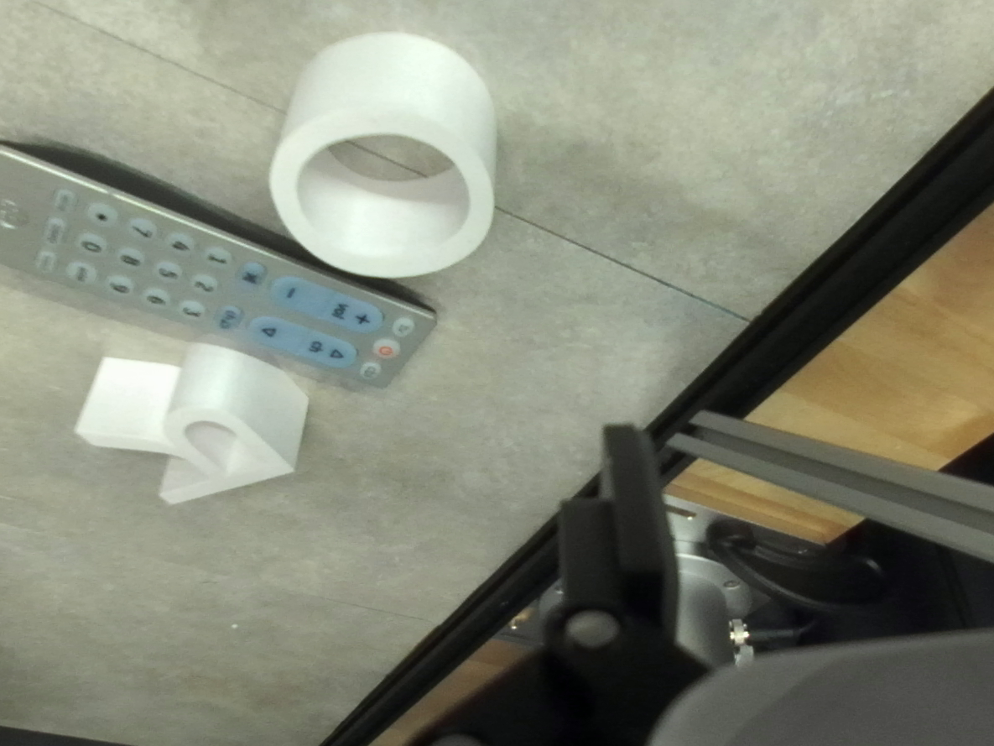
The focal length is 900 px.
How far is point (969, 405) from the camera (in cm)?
41.7
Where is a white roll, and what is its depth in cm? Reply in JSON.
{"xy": [389, 85], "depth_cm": 25.4}
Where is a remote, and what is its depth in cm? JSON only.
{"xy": [76, 220], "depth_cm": 28.9}
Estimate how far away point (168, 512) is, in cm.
46.9
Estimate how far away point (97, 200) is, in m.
0.283
